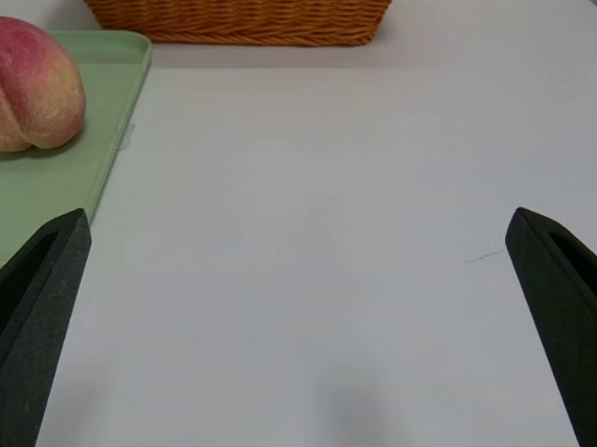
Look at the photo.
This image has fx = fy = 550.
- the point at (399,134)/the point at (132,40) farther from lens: the point at (132,40)
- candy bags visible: no
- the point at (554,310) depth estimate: 10.3 centimeters
